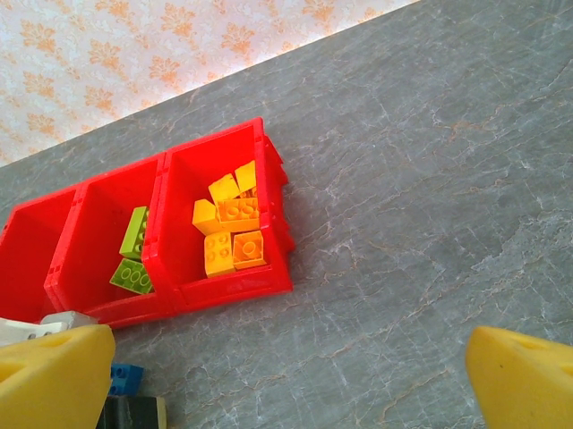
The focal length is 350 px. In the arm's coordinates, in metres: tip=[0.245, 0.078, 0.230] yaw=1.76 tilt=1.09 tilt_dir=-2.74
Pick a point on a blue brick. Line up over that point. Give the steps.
Blue brick: pixel (126, 375)
Where the gripper would land: (400, 409)
Offset right in the image ≈ -0.251 m
Offset up in the image ≈ 0.034 m
Image right, in the arm's axes = (cos(yaw), sin(yaw)) = (cos(1.76), sin(1.76)) = (-0.188, 0.982)
Image up, in the arm's axes = (-sin(yaw), cos(yaw)) = (-0.982, -0.188)
Move = offset right · image right + offset up · image up = -0.251 · (-0.188, 0.982) + 0.034 · (-0.982, -0.188) = (0.014, -0.253) m
Target = tip + move = (0.245, 0.078) + (0.014, -0.253) = (0.259, -0.175) m
Length of the move = √(0.014² + (-0.253)²) = 0.253 m
Lined up already (within 0.02 m)? 0.253 ≥ 0.02, so no
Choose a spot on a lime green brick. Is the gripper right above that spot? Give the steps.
Lime green brick: pixel (132, 245)
Where the gripper would land: (400, 409)
Offset right in the image ≈ -0.269 m
Offset up in the image ≈ 0.171 m
Image right, in the arm's axes = (cos(yaw), sin(yaw)) = (cos(1.76), sin(1.76)) = (-0.188, 0.982)
Image up, in the arm's axes = (-sin(yaw), cos(yaw)) = (-0.982, -0.188)
Move = offset right · image right + offset up · image up = -0.269 · (-0.188, 0.982) + 0.171 · (-0.982, -0.188) = (-0.117, -0.296) m
Target = tip + move = (0.245, 0.078) + (-0.117, -0.296) = (0.128, -0.218) m
Length of the move = √((-0.117)² + (-0.296)²) = 0.318 m
Lined up (within 0.02 m)? 0.318 ≥ 0.02, so no
